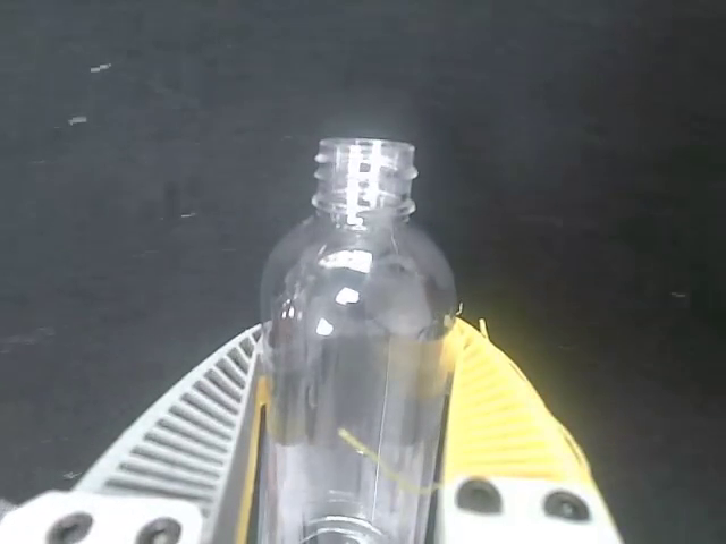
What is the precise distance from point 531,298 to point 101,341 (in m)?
0.140

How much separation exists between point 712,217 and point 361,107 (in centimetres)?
9.6

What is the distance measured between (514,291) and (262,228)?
7.6cm

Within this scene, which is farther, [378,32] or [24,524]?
[378,32]

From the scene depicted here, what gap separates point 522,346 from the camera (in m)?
0.154

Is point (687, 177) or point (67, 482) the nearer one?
point (687, 177)

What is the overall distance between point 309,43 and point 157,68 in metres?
0.044

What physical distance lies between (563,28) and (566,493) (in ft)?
0.349

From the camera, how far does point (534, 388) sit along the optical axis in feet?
0.517

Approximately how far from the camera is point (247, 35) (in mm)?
138

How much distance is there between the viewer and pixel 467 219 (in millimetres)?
144

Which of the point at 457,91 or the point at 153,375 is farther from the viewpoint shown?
the point at 153,375

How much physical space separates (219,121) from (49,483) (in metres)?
0.157

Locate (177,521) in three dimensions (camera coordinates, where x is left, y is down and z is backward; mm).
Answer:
(23, 35, -70)

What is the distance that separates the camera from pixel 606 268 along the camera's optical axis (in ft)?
0.471

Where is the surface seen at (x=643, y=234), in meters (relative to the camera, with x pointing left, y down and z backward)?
(-0.079, -0.009, -0.140)

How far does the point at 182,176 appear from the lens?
0.502ft

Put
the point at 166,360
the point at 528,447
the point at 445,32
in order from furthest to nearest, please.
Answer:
the point at 166,360 → the point at 445,32 → the point at 528,447

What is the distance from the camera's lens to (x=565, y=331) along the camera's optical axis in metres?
0.151

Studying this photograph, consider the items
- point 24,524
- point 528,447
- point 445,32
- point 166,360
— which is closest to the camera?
point 24,524

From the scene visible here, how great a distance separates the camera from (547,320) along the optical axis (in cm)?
15.1

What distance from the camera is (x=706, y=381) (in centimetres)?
14.9

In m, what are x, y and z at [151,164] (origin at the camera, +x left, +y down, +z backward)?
(0.059, -0.030, -0.154)
